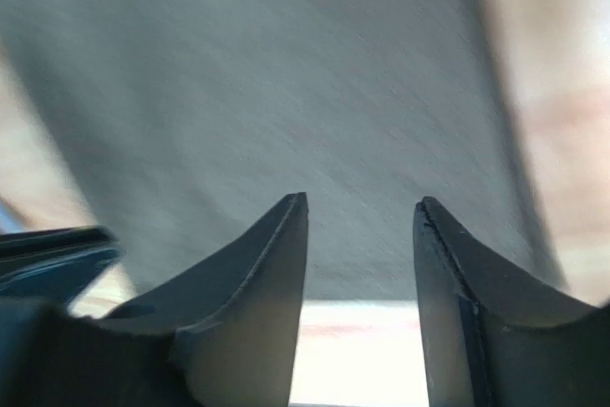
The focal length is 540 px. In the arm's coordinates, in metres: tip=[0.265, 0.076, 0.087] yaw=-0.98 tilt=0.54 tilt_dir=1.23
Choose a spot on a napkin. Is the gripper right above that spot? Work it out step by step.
Napkin: pixel (233, 34)
Spot straight below the gripper: (425, 106)
Error right in the image ~ -0.085 m
Error up in the image ~ 0.022 m
Image right, in the arm's axes = (cos(yaw), sin(yaw)) = (cos(-0.98), sin(-0.98)) = (0.557, -0.830)
Image up, in the arm's axes = (-sin(yaw), cos(yaw)) = (0.830, 0.557)
Move = error right * image right + error up * image up = -0.085 * (0.557, -0.830) + 0.022 * (0.830, 0.557) = (-0.029, 0.083) m
Target = tip + move = (0.265, 0.076) + (-0.029, 0.083) = (0.236, 0.159) m
Distance to move = sqrt((-0.029)**2 + 0.083**2) = 0.088 m
Lined up (within 0.02 m)? 0.088 >= 0.02, so no
